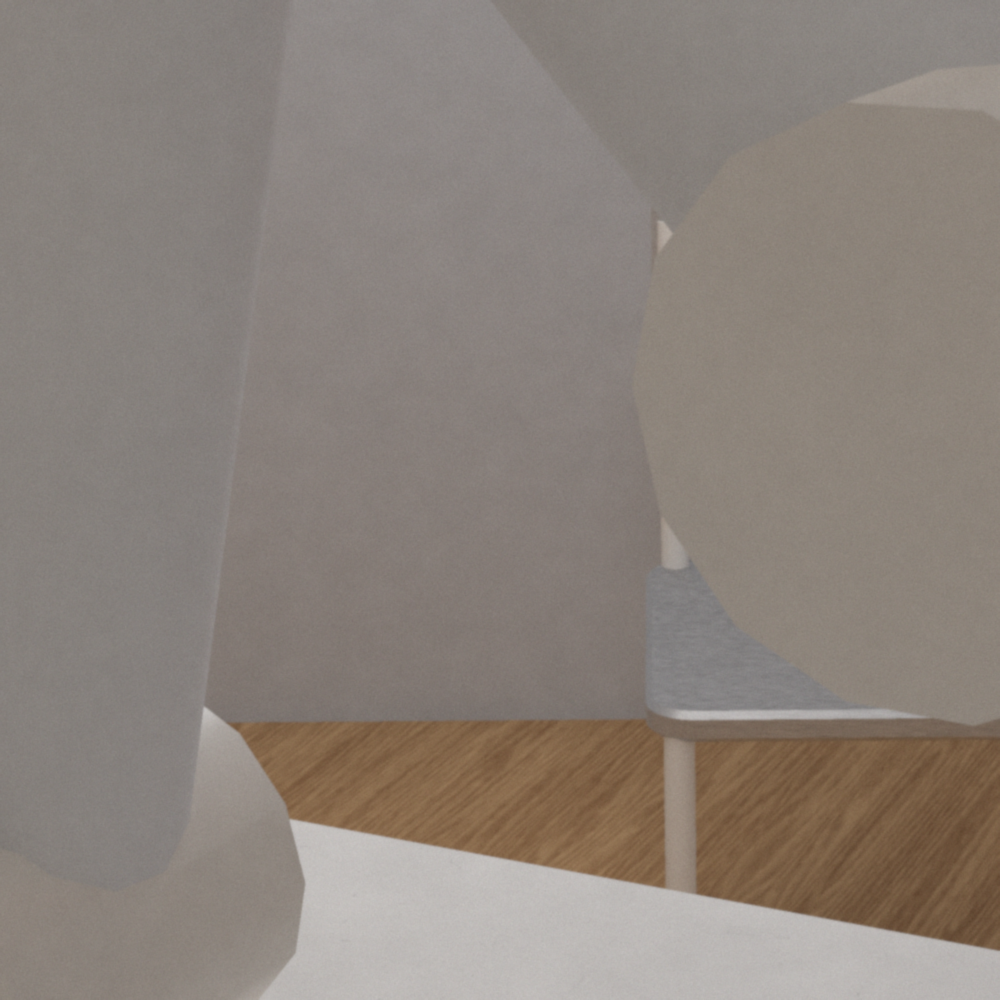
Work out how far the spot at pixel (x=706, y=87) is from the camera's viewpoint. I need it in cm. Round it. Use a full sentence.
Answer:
From where the picture was taken, the spot at pixel (x=706, y=87) is about 49 cm away.
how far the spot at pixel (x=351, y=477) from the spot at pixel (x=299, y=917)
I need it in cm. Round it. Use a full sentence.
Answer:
The spot at pixel (x=351, y=477) and the spot at pixel (x=299, y=917) sit about 275 cm from each other.
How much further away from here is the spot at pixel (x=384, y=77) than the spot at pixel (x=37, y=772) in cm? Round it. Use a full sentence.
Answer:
From the viewpoint, the spot at pixel (x=384, y=77) is farther than the spot at pixel (x=37, y=772) by approximately 267 cm.
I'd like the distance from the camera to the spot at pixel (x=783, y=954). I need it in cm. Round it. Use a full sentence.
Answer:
The distance from the camera to the spot at pixel (x=783, y=954) is 106 cm.
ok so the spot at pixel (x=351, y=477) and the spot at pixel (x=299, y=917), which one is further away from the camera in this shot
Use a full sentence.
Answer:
When the spot at pixel (x=351, y=477) and the spot at pixel (x=299, y=917) are compared by camera distance, the farther is the spot at pixel (x=351, y=477).
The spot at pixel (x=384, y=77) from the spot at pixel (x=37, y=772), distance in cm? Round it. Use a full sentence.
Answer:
The actual distance between the spot at pixel (x=384, y=77) and the spot at pixel (x=37, y=772) is close to 274 cm.
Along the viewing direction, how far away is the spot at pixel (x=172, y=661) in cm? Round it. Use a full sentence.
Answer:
The distance between the lens and the spot at pixel (x=172, y=661) is 70 cm.
